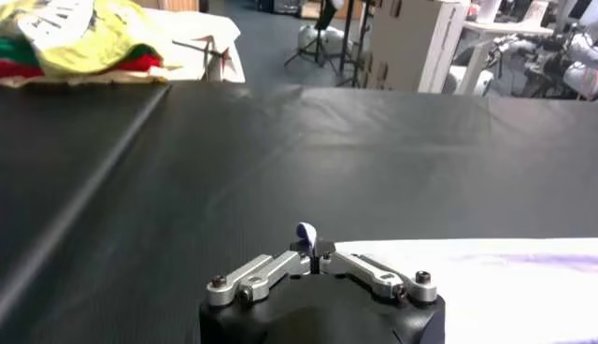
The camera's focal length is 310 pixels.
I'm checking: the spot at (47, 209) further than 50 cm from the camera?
No.
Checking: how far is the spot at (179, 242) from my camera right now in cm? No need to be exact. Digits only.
23
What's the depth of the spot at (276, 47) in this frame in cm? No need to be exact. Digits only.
376
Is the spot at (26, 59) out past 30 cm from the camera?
Yes.
